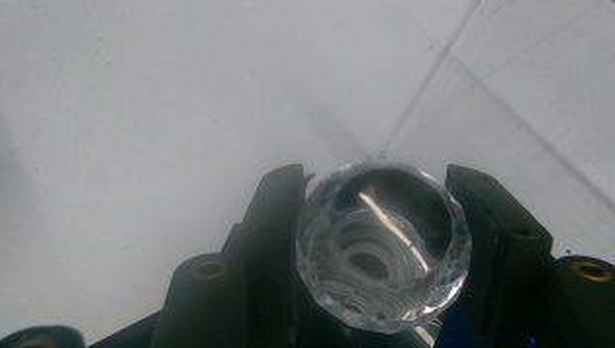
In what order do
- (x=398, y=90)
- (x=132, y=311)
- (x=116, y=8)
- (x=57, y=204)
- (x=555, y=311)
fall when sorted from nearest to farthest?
(x=555, y=311), (x=132, y=311), (x=57, y=204), (x=398, y=90), (x=116, y=8)

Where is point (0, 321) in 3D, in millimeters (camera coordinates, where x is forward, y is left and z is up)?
(149, 103, -50)

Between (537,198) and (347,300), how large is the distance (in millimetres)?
125

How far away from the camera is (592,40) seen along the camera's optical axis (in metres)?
0.215

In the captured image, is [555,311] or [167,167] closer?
[555,311]

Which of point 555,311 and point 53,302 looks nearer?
point 555,311

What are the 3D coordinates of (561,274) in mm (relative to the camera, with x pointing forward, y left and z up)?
(65, -41, -16)

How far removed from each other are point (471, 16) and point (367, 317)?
19.7cm

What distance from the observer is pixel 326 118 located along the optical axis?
0.190m

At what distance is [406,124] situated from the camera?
7.39 inches

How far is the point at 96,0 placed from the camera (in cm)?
22.6

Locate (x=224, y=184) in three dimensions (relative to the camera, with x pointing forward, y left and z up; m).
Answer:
(0.174, 0.033, -0.004)

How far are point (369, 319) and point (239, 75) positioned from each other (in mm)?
150

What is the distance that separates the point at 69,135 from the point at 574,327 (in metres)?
0.192

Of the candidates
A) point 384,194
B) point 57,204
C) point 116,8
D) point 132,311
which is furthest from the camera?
point 116,8

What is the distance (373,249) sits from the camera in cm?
8.3

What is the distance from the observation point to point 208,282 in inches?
2.73

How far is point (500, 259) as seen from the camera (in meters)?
0.074

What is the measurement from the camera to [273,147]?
18.2 centimetres

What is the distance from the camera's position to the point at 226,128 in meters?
0.187

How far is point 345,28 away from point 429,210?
157mm

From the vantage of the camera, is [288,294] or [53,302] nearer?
[288,294]

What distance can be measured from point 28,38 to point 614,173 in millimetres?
275
